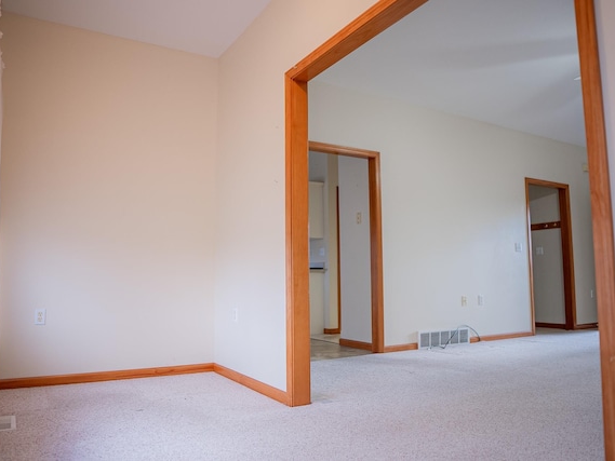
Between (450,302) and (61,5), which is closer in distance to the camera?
(61,5)

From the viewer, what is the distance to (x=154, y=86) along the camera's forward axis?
3.72 meters

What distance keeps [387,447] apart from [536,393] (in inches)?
55.3

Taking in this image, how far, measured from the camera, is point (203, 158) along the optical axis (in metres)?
3.86

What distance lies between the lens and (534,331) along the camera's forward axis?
227 inches

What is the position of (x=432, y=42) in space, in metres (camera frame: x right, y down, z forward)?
(0.96, -1.44, 3.70)

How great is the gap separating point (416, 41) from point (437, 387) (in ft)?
8.20

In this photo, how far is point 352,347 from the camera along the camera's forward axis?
4.88 meters

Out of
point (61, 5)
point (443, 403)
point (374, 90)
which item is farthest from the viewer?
point (374, 90)

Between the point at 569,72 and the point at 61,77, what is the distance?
424 cm

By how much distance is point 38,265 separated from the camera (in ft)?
10.6

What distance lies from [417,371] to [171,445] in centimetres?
210

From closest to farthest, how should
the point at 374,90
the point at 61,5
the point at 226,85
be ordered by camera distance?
the point at 61,5 < the point at 226,85 < the point at 374,90

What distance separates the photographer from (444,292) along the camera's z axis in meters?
5.00

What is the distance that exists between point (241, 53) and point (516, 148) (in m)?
3.85

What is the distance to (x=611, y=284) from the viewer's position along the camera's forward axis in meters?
1.26

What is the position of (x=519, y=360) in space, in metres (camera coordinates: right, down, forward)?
(1.77, 1.09, 4.06)

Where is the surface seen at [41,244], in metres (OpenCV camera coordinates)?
(-1.80, 0.09, 3.26)

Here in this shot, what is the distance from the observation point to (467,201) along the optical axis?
17.4 ft

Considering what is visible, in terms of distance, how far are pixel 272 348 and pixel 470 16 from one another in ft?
8.50

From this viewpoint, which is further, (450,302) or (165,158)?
(450,302)

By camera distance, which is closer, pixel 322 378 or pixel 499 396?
pixel 499 396

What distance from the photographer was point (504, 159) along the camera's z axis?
18.8ft
